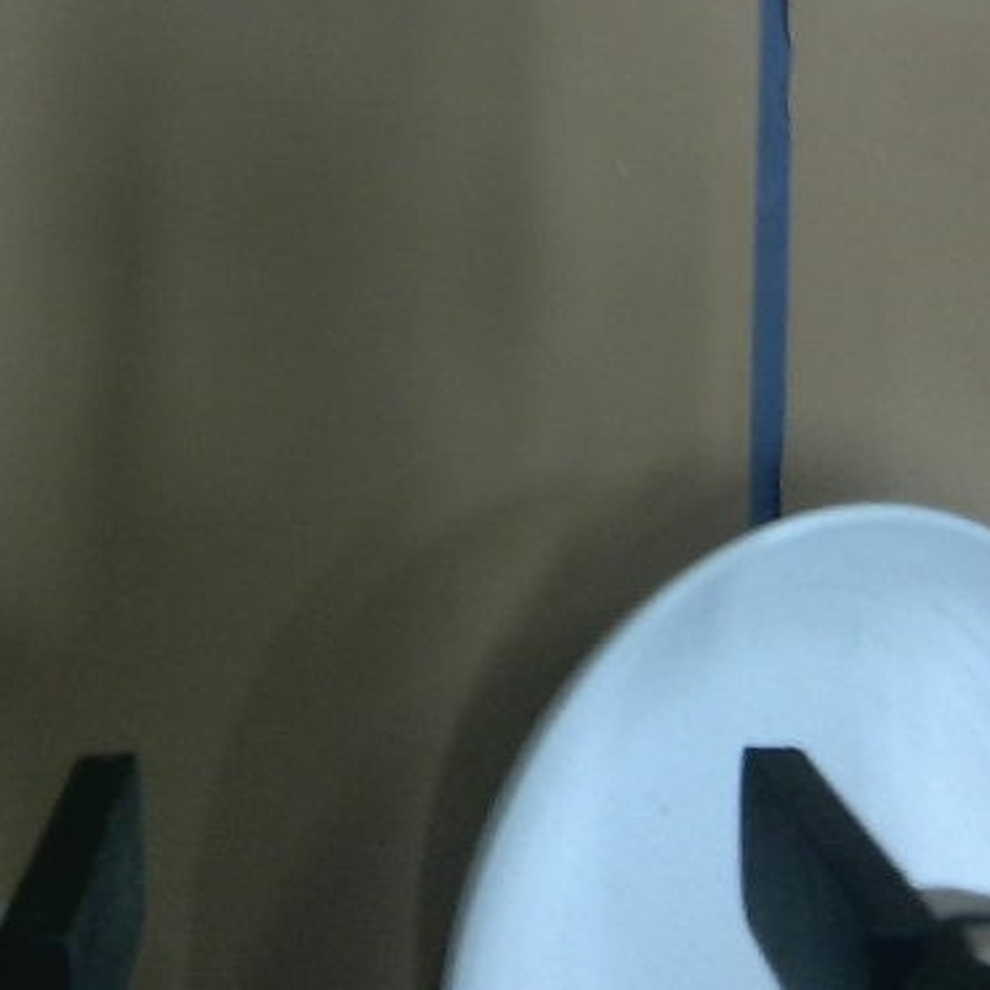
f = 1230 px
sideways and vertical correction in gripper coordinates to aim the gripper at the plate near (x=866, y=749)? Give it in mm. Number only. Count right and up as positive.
(105, -44)
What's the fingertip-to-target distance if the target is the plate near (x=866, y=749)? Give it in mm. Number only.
160
